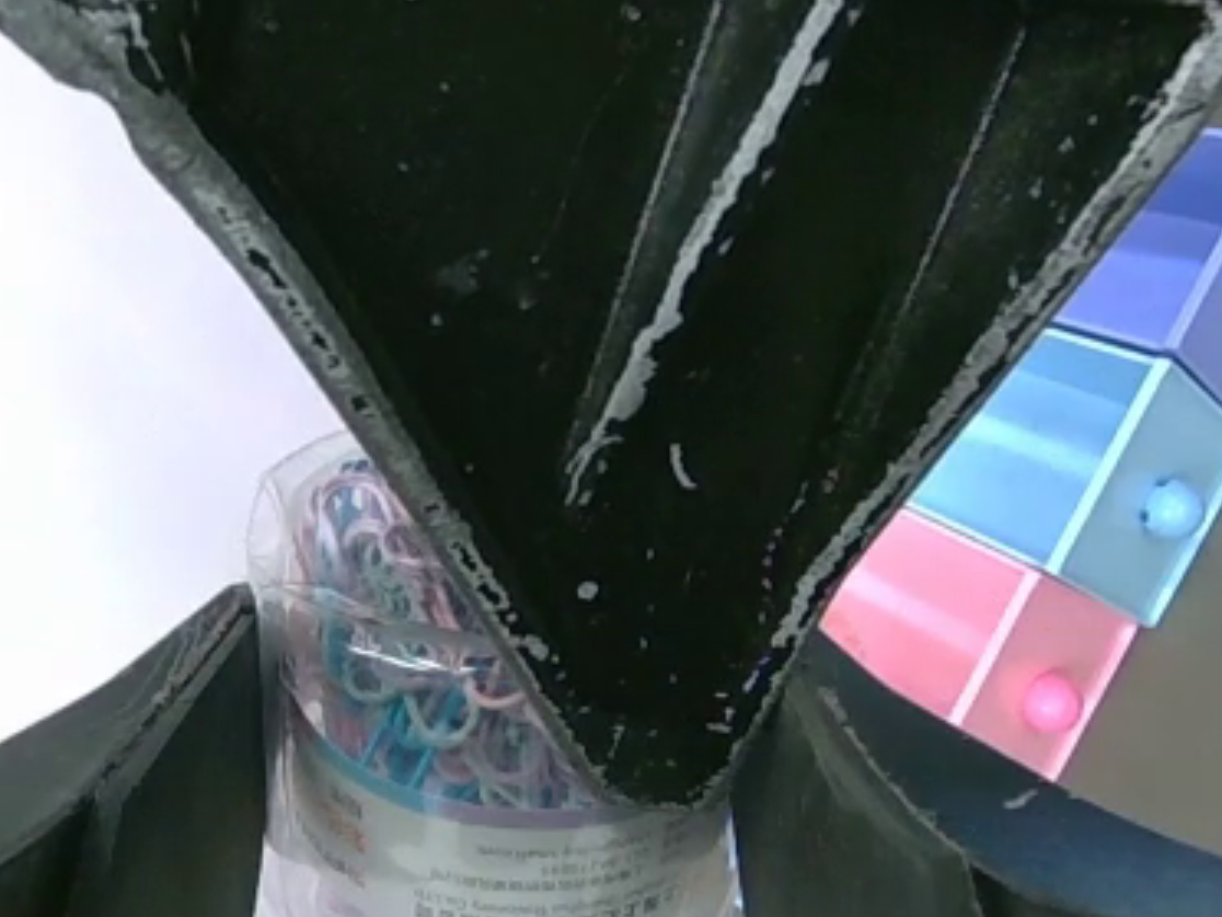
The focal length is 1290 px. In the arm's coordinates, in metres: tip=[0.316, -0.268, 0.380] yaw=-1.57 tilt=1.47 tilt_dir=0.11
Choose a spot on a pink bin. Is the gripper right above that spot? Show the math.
Pink bin: at (957, 626)
Going straight down, the gripper lands at: (498, 610)
Error right in the picture ≈ -0.117 m (as if seen from straight overhead; perspective puts the point's pixel right of the landing spot)
Error up in the picture ≈ 0.136 m
Picture right, in the arm's axes = (cos(yaw), sin(yaw)) = (cos(-1.57), sin(-1.57)) = (0.001, -1.000)
Picture up, in the arm's axes = (-sin(yaw), cos(yaw)) = (1.000, 0.001)
Move = error right × picture right + error up × picture up = -0.117 × (0.001, -1.000) + 0.136 × (1.000, 0.001) = (0.136, 0.117) m
Target = tip + move = (0.316, -0.268) + (0.136, 0.117) = (0.452, -0.151) m
Distance to move = √(0.136² + 0.117²) = 0.179 m
Lined up (within 0.02 m)? 0.179 ≥ 0.02, so no
